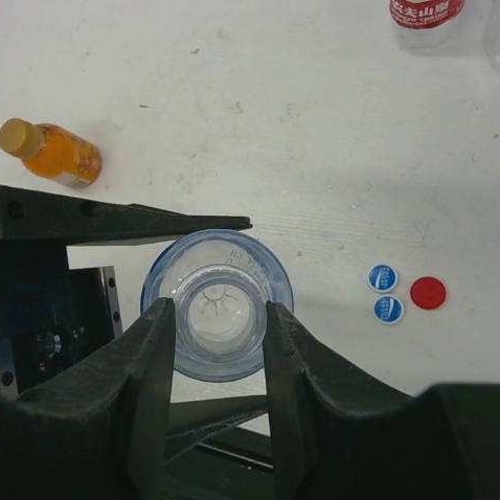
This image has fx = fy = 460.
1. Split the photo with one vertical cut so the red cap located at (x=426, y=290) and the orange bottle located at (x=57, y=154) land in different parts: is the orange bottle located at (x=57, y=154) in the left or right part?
left
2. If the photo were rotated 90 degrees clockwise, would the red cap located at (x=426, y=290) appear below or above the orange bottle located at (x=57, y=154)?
below
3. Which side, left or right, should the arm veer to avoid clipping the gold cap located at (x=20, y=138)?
right
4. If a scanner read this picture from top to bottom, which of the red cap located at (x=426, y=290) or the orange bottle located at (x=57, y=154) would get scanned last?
the red cap
